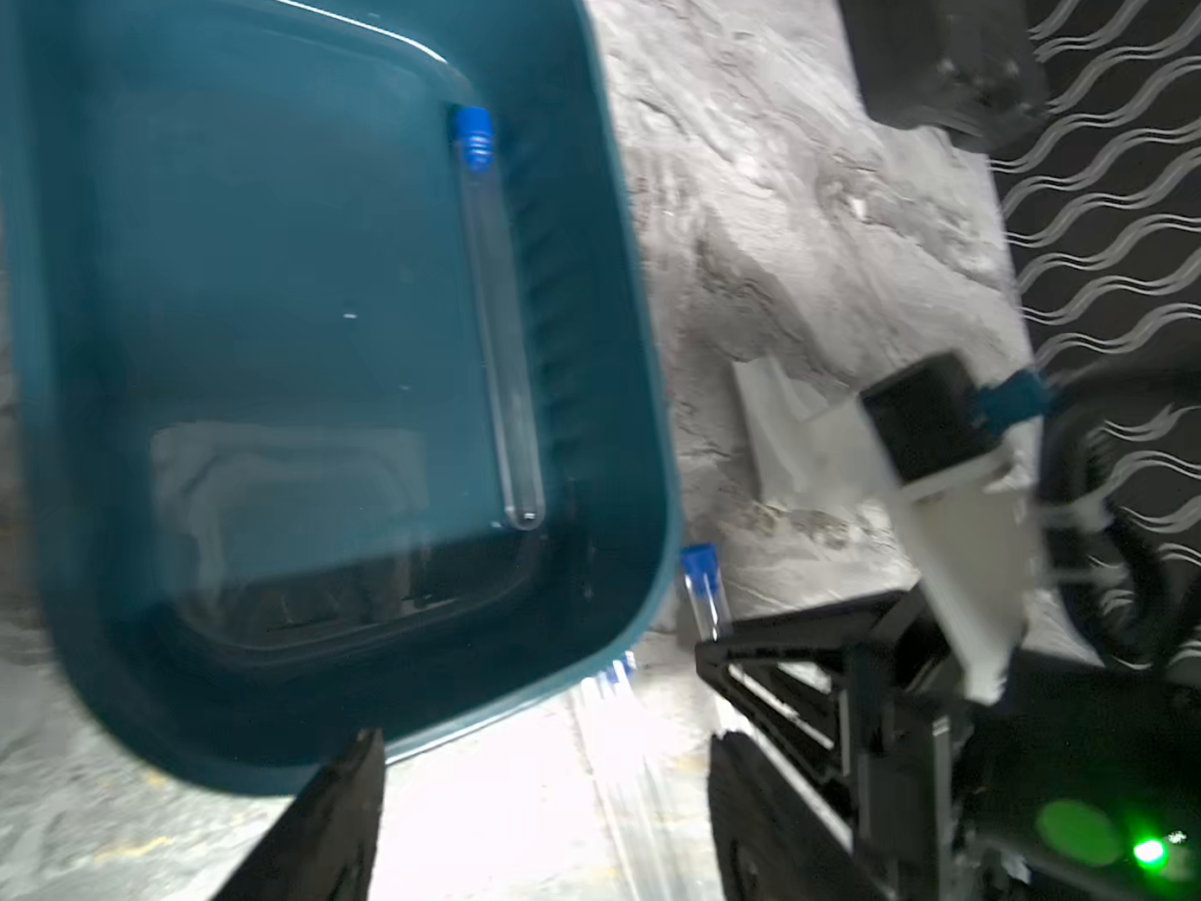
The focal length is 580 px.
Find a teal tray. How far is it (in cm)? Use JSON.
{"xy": [632, 310], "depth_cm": 20.2}
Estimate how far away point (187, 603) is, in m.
0.166
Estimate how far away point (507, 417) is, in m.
0.237
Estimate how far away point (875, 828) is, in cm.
17.9
